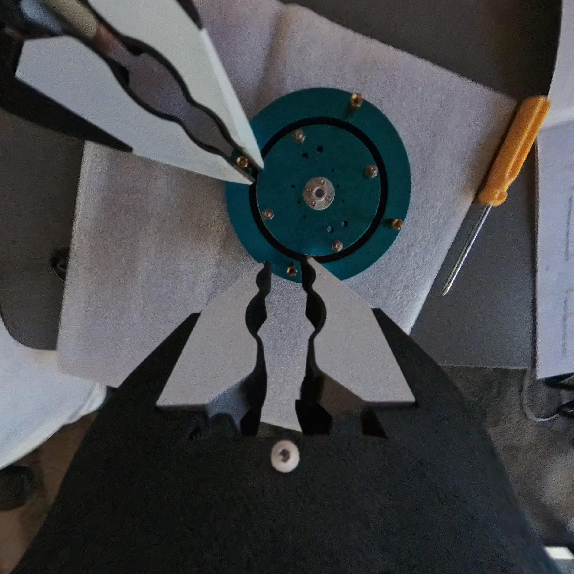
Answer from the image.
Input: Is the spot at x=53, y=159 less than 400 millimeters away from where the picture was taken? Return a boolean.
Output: True
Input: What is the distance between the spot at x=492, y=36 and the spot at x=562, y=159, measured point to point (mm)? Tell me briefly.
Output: 100 millimeters
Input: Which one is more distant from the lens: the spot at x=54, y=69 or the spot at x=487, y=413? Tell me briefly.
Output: The spot at x=487, y=413, I'd say.
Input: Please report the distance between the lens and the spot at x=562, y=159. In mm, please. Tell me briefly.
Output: I'd estimate 180 millimeters.
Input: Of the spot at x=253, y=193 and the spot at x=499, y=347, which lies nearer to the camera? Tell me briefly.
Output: The closer one is the spot at x=253, y=193.
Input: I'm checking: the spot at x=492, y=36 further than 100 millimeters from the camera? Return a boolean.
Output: True
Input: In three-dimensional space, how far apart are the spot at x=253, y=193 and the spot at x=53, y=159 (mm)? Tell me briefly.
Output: Around 151 millimeters, point to point.
